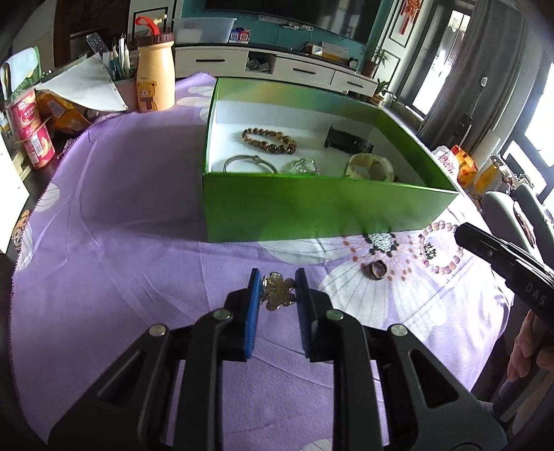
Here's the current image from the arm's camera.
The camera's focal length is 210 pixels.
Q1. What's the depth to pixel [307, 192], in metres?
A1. 0.138

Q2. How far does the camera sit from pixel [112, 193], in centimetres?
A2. 17.0

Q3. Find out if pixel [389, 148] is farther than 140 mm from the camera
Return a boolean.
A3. True

